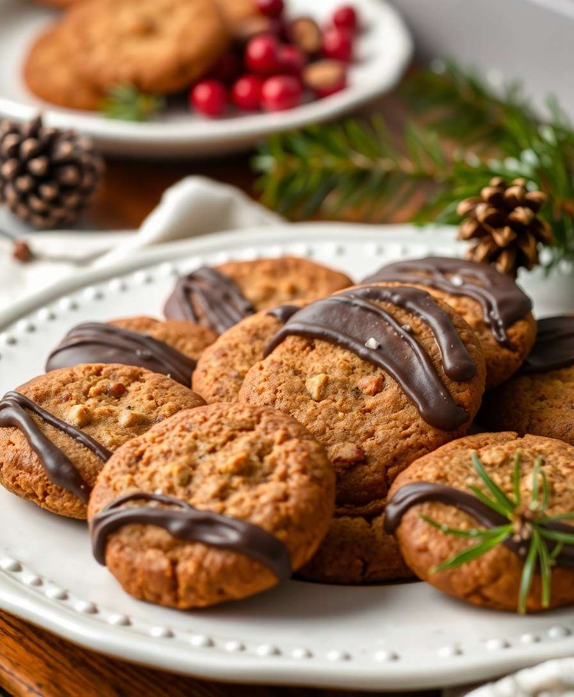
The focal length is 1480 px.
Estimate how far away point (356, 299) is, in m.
0.420
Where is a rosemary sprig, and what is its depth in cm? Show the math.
Position in the image: (514, 528)
Edges: (472, 451), (549, 604)
Size in pixels = √((549 − 472)² + (604 − 451)²) = 171 px
Physical size ≈ 4.2 cm
Depth = focal length × physical size ÷ size in pixels = 1480 × 4.2 ÷ 171 = 36.4 cm
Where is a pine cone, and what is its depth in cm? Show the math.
Position in the image: (505, 225)
Edges: (485, 186), (528, 270)
Size in pixels = √((528 − 485)² + (270 − 186)²) = 94 px
Physical size ≈ 3.1 cm
Depth = focal length × physical size ÷ size in pixels = 1480 × 3.1 ÷ 94 = 48.8 cm
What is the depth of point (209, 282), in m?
0.495
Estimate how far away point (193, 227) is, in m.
0.582
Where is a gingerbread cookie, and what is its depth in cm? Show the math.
Position in the image: (212, 506)
Edges: (95, 546), (328, 466)
Size in pixels = √((328 − 95)² + (546 − 466)²) = 246 px
Physical size ≈ 6.2 cm
Depth = focal length × physical size ÷ size in pixels = 1480 × 6.2 ÷ 246 = 37.3 cm
